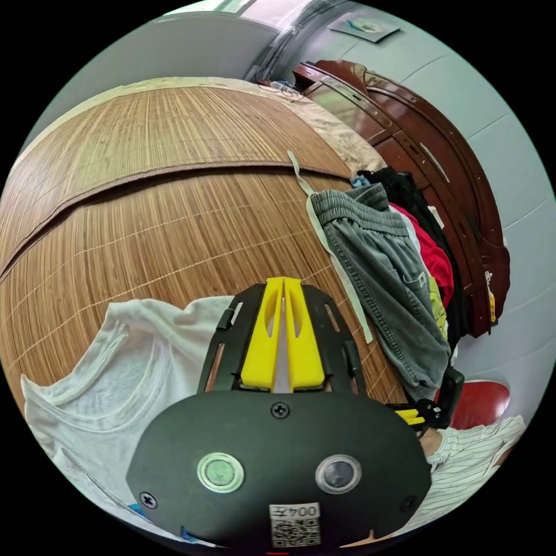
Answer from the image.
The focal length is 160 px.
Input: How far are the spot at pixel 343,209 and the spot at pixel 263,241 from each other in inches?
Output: 8.0 inches
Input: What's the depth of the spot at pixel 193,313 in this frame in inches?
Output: 7.3 inches
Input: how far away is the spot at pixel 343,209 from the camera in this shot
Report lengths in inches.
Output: 13.3 inches
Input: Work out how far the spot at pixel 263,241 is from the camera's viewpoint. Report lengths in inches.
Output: 12.0 inches
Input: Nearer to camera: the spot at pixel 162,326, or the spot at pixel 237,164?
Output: the spot at pixel 162,326
